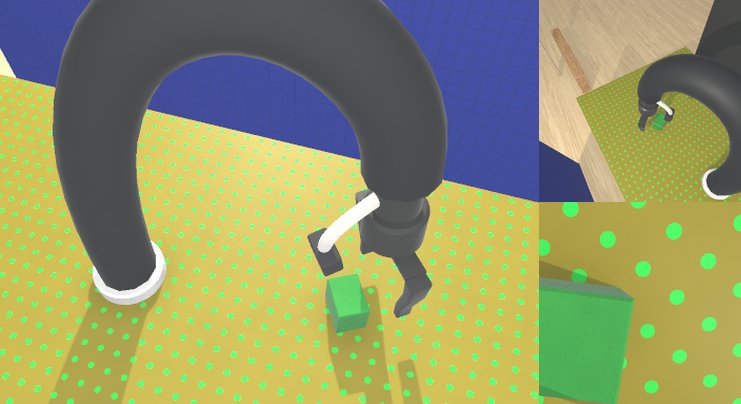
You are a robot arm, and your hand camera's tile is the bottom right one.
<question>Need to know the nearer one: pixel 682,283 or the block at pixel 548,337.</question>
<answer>block at pixel 548,337</answer>
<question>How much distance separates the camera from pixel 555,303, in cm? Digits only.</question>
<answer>7.0</answer>
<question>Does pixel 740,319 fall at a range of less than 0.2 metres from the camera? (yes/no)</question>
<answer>Yes</answer>
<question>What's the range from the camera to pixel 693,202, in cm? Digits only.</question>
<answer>12.1</answer>
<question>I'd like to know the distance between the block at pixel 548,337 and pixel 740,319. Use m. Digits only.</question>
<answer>0.099</answer>
